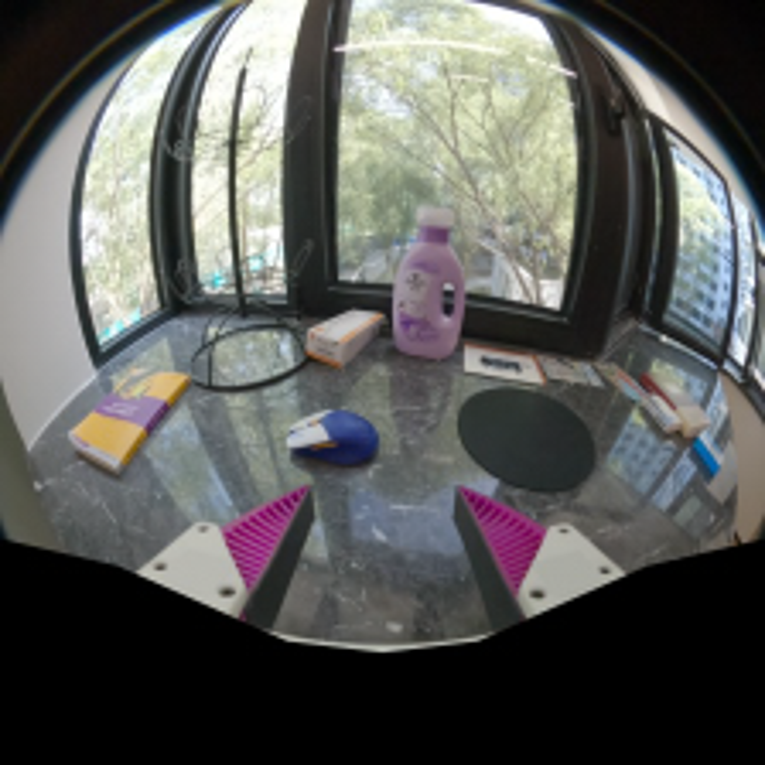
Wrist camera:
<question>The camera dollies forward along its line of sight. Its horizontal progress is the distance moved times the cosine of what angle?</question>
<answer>33°</answer>
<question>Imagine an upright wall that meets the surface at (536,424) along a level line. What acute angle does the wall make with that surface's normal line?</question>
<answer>1°</answer>
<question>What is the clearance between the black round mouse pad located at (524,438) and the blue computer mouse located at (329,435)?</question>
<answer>11.3 centimeters</answer>
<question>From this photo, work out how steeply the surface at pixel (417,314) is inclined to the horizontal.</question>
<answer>88°</answer>
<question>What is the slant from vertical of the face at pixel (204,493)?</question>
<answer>90°</answer>
